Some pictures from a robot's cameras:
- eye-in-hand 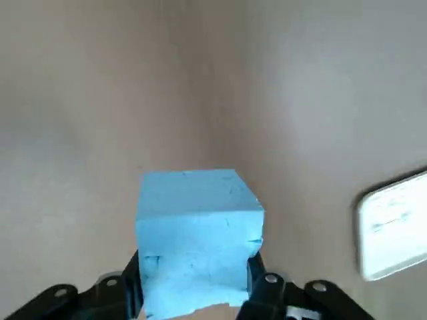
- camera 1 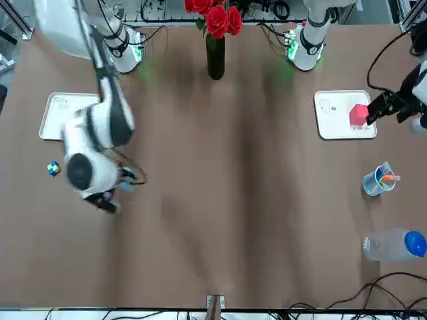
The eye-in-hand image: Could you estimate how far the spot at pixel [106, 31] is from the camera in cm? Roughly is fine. 31
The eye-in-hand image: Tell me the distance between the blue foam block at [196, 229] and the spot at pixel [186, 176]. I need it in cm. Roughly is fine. 4
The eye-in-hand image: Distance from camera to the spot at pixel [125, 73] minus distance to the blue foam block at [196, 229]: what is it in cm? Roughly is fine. 21
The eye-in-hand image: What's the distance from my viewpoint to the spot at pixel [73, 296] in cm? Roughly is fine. 10
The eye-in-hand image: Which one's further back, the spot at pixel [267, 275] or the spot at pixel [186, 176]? spot at pixel [186, 176]
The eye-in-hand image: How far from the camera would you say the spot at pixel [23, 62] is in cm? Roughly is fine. 30
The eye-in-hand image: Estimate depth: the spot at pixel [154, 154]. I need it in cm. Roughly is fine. 37
